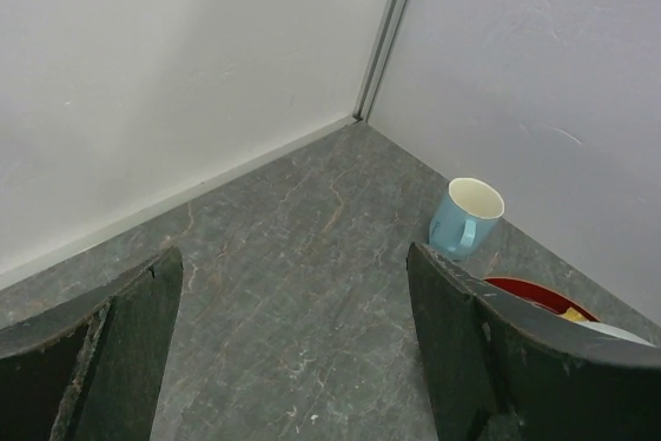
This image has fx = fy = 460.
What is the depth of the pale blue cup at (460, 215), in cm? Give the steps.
Physical size ≈ 7.7 cm
Endpoints: (440, 202), (487, 234)
Size in pixels = √((487 − 440)² + (234 − 202)²) = 57 px
Distance = focal length × physical size ÷ size in pixels = 460 × 7.7 ÷ 57 = 62.1 cm
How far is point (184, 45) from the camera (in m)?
0.575
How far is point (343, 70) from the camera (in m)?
0.861
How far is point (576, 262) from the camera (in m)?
0.795
